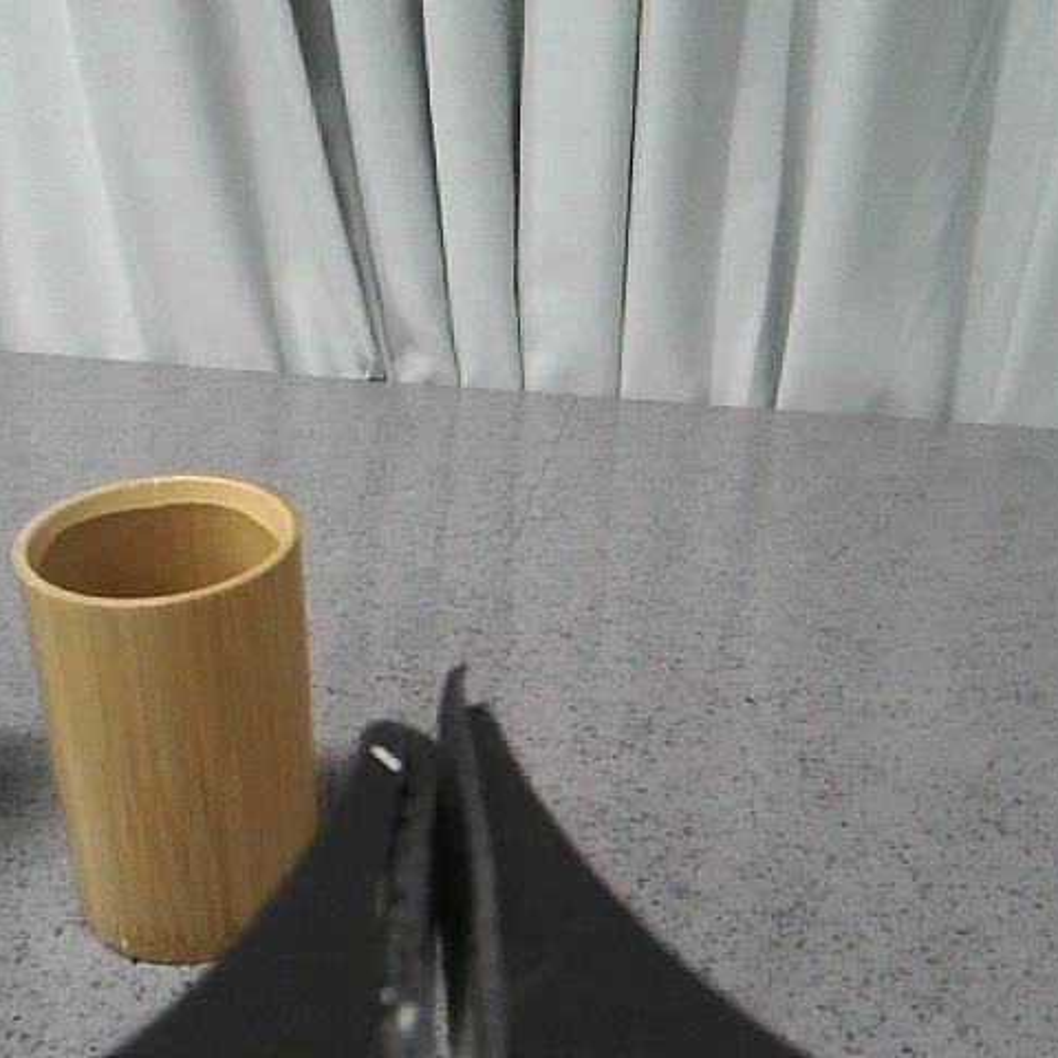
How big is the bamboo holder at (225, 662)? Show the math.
True span ≈ 15.0 cm
Edge pixels: (151, 480), (188, 961)
Apparent span = √((188 − 151)² + (961 − 480)²) = 482 px
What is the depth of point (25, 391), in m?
0.826
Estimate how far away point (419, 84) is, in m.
0.745
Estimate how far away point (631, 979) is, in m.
0.068
